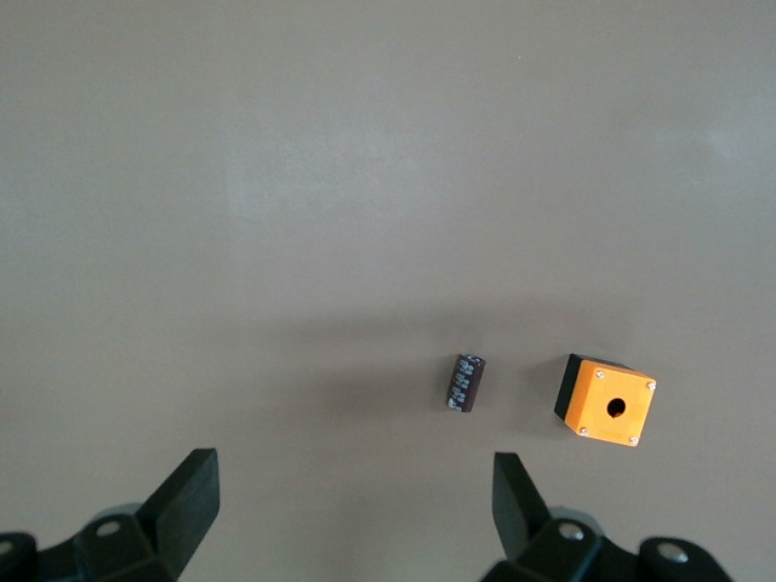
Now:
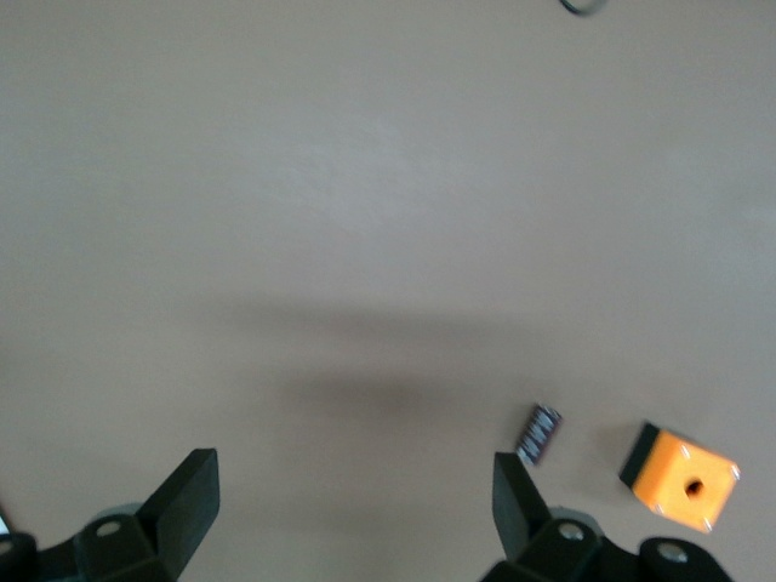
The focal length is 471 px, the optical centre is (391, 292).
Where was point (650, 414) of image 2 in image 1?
[573, 345]
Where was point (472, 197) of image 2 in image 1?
[360, 166]
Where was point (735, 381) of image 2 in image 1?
[650, 301]
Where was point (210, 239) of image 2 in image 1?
[121, 248]
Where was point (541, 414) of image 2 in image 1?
[464, 363]
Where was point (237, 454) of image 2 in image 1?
[185, 446]
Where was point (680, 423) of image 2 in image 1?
[605, 350]
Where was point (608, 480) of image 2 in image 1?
[543, 416]
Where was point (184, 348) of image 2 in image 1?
[117, 355]
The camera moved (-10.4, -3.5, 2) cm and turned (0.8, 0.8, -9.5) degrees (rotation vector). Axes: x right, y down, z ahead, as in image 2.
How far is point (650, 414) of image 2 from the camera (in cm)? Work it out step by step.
In image 1: (573, 345)
Lens distortion: small
Without the rotation = (573, 345) rotated by (-0.8, -0.8, 9.5) degrees = (554, 380)
Parallax in x = 554 - 650 = -96 px
Pixels from centre = 554 - 391 = 163 px
Depth = (focal length * move right - pixels from centre * move ahead) / parallax = (471 * (-10.4) - 163 * 2) / (-96) = (-4898.4 - 326) / (-96) = -5224.4 / (-96) = 54.4 cm
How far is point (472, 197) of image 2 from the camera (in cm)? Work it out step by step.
In image 1: (360, 166)
Lens distortion: small
Without the rotation = (360, 166) rotated by (-0.8, -0.8, 9.5) degrees = (374, 169)
Parallax in x = 374 - 472 = -98 px
Pixels from centre = 374 - 391 = -17 px
Depth = (focal length * move right - pixels from centre * move ahead) / parallax = (471 * (-10.4) - (-17) * 2) / (-98) = (-4898.4 - (-34)) / (-98) = -4864.4 / (-98) = 49.6 cm
